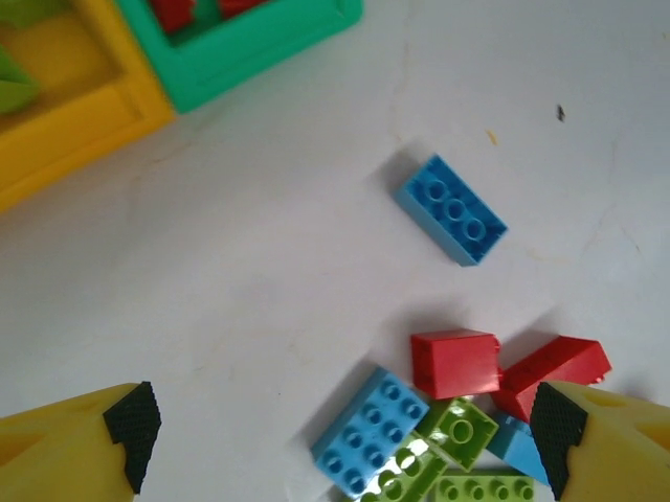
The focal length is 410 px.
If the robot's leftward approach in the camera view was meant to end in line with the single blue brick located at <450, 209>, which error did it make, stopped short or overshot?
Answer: overshot
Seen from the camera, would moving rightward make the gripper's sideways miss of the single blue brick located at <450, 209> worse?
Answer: no
